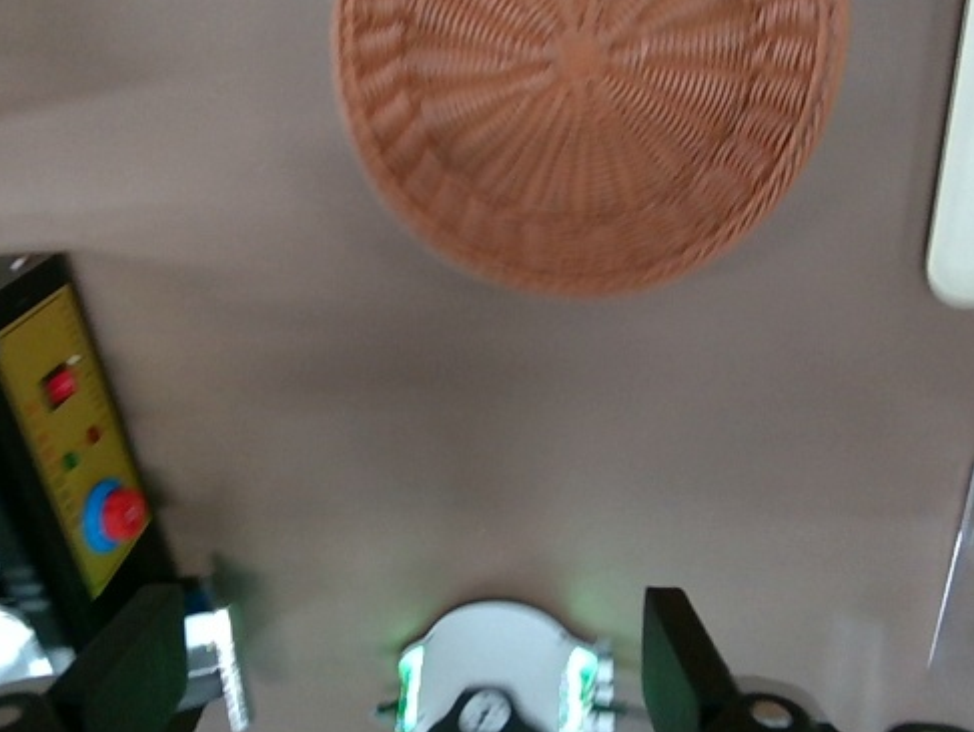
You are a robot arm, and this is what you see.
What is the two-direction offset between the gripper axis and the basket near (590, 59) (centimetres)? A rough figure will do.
Right: 8 centimetres, up: 18 centimetres

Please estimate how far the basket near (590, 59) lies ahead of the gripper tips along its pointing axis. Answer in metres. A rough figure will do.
0.36 metres

